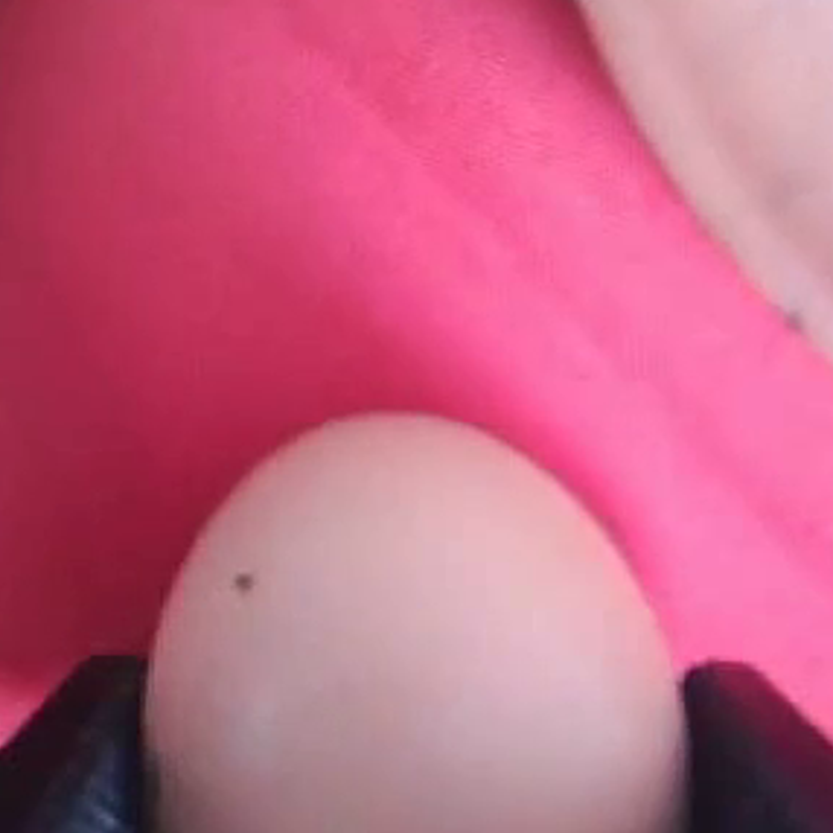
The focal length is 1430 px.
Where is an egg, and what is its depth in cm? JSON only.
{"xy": [420, 749], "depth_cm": 9.5}
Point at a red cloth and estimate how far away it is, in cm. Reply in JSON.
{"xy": [304, 161], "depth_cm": 11.3}
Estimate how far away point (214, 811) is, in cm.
9.9
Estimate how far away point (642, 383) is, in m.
0.119
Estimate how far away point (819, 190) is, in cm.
10.7
